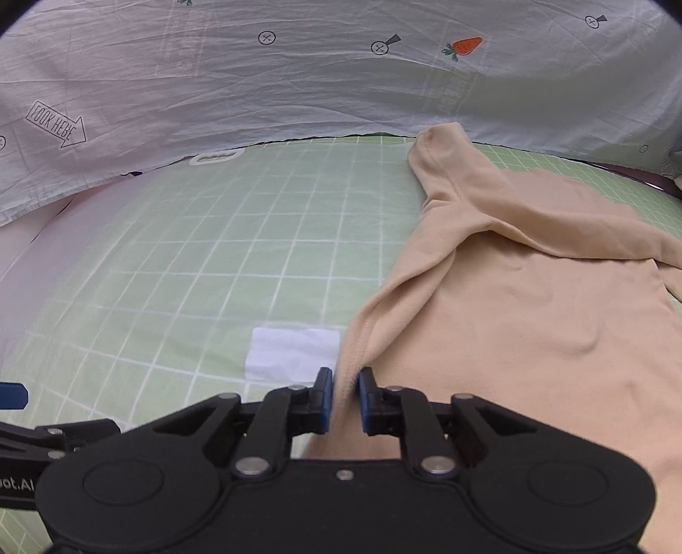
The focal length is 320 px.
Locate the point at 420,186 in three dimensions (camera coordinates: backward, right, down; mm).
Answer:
(-345, 84, -126)

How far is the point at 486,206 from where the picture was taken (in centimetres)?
25.7

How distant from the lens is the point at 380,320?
172 millimetres

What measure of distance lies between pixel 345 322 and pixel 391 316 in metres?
0.04

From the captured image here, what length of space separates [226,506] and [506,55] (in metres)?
0.61

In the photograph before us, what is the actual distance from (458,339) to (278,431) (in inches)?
5.86

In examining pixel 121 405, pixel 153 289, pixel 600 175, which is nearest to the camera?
pixel 121 405

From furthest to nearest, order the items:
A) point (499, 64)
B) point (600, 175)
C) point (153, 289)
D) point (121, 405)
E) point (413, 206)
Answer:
point (600, 175)
point (499, 64)
point (413, 206)
point (153, 289)
point (121, 405)

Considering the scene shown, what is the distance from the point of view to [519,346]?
0.604ft

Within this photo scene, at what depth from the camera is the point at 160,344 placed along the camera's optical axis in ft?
0.65

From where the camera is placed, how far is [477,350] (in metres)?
0.18

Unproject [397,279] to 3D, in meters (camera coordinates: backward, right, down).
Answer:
(-0.186, 0.029, -0.010)

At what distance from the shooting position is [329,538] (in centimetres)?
3.8

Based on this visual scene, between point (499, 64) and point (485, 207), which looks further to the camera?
point (499, 64)

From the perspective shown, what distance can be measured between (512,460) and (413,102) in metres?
0.55

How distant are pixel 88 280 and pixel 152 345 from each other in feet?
0.51

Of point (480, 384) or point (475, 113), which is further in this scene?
point (475, 113)

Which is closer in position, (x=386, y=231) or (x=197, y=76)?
(x=386, y=231)

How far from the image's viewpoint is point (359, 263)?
251mm

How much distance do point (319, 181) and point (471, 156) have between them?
0.18 m

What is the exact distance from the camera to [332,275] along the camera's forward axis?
24.2cm

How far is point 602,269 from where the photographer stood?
23.3 cm

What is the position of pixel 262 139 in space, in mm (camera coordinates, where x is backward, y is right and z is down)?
(-487, -148, -269)
